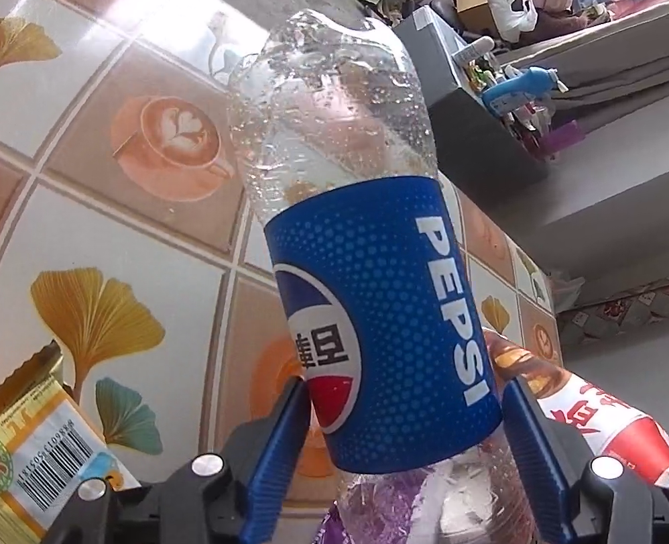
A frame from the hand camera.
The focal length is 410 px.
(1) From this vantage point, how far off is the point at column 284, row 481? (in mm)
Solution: 89 mm or so.
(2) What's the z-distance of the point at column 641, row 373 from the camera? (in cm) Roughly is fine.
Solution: About 128 cm from the camera.
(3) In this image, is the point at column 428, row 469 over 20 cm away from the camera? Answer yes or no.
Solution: No.
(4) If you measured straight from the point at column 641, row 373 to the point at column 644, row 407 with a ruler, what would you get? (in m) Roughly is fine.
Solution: Best guess: 0.14 m.
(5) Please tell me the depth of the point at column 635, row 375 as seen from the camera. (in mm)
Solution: Estimated at 1305 mm.
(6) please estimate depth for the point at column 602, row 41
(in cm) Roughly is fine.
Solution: 93 cm or so.
